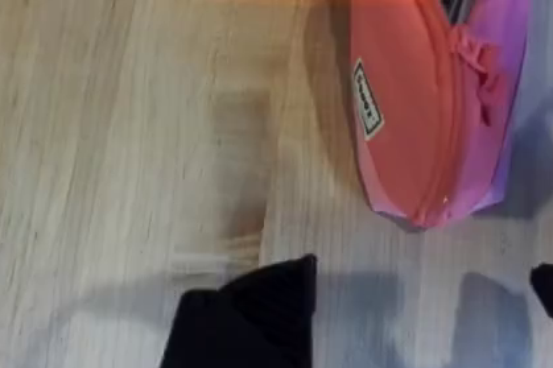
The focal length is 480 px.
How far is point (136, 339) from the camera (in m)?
0.251
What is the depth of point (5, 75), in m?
0.265
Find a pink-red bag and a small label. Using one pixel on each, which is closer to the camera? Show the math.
Pink-red bag: pixel (437, 67), depth ≈ 19.9 cm
Small label: pixel (367, 106), depth ≈ 24.7 cm
Compare the depths: 19.9 < 24.7
Closer: pink-red bag
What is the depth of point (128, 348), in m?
0.250
